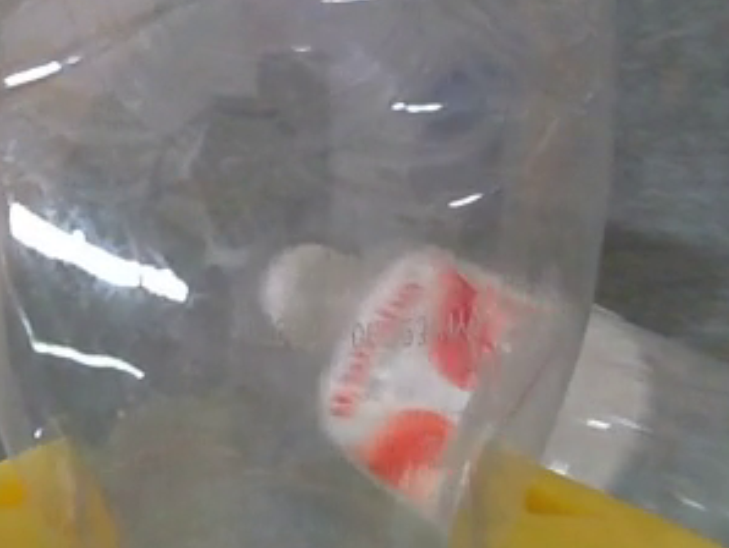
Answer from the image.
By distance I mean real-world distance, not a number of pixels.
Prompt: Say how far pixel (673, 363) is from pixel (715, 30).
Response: I get 10.2 cm.

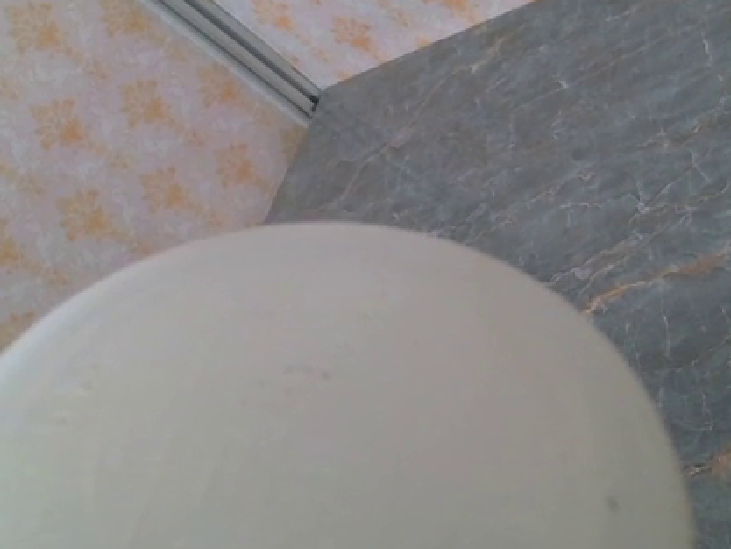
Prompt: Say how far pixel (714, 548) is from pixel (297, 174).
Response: I get 57.5 cm.

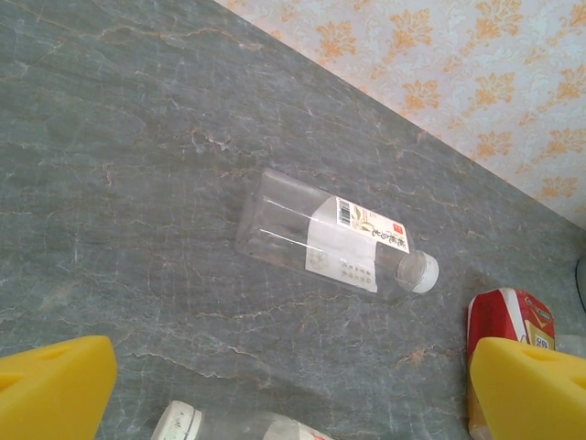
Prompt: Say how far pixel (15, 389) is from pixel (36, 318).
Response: I get 19.5 cm.

